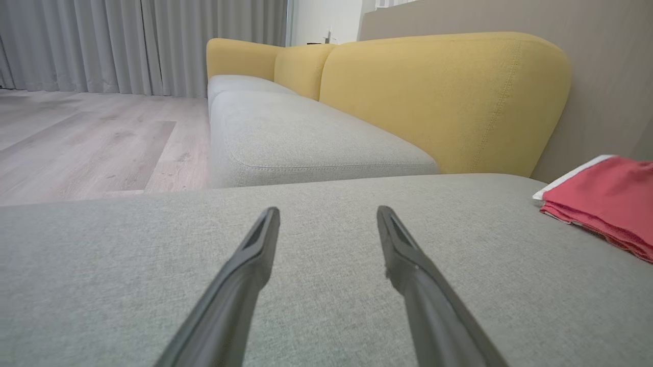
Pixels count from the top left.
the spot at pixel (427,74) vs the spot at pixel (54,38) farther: spot at pixel (54,38)
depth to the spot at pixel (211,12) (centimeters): 275
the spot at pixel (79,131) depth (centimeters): 146
